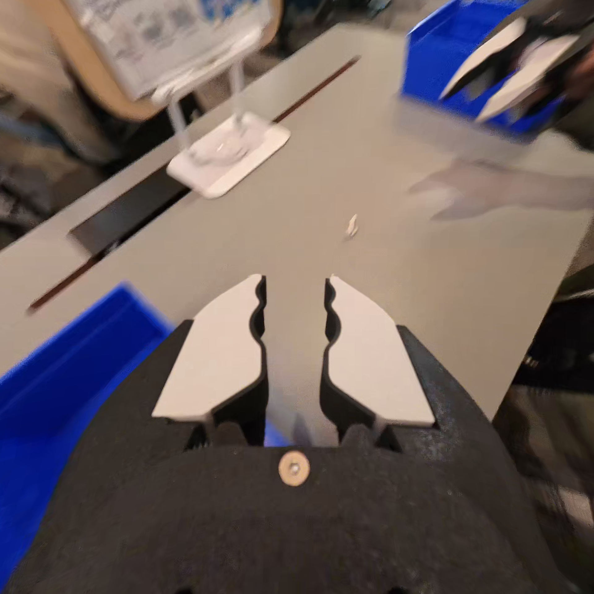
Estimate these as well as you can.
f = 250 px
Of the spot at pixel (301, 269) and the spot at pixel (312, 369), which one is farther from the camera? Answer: spot at pixel (301, 269)
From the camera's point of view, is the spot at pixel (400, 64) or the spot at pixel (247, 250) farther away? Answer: spot at pixel (400, 64)
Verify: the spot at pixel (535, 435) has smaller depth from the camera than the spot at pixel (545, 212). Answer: Yes
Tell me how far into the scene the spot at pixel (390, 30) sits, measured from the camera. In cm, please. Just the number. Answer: 226.8
